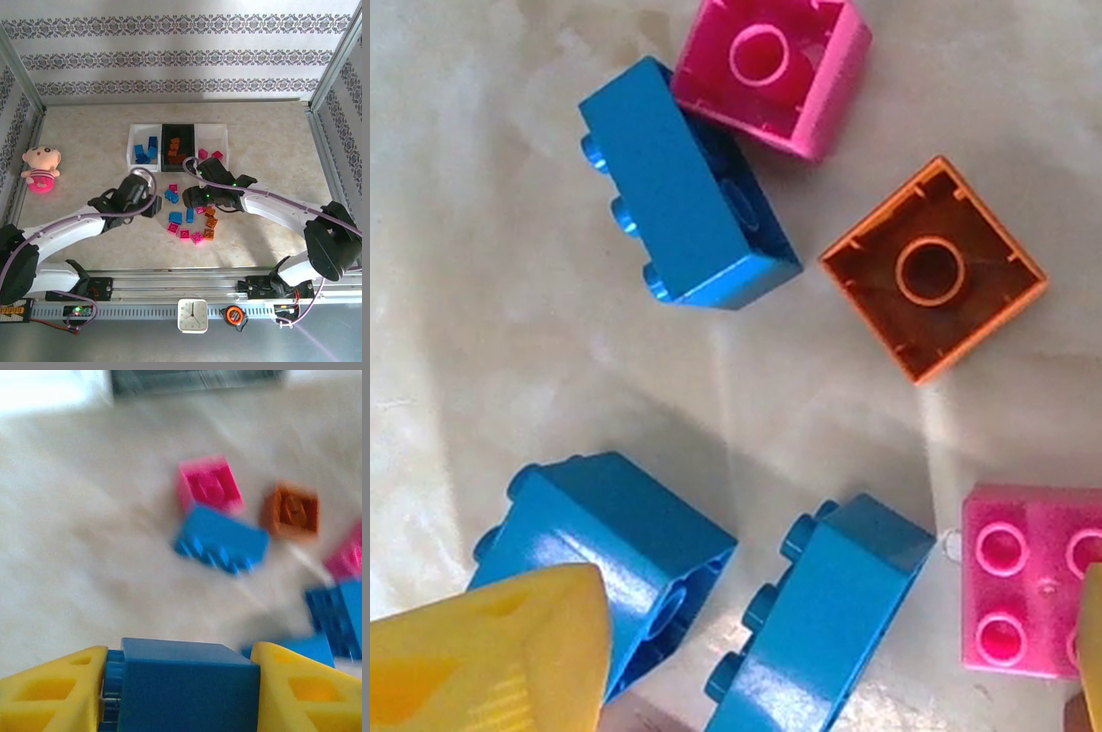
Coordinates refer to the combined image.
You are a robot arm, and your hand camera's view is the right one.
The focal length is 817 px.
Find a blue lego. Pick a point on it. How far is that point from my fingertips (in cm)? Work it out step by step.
Where the fingertips would meet: at (845, 606), depth: about 9.3 cm
Blue lego: at (809, 633), depth: about 14.7 cm
Ahead = object depth - fingertip depth = 14.7 - 9.3 = 5.4 cm
Right of the fingertips: about -0.6 cm
Down from the fingertips: about 2.5 cm
Straight-line distance = sqrt(ahead^2 + right^2 + down^2) = sqrt(5.4^2 + (-0.6)^2 + 2.5^2) = 6.0 cm
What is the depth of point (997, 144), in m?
0.175
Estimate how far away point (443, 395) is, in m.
0.210
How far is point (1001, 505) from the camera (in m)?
0.151
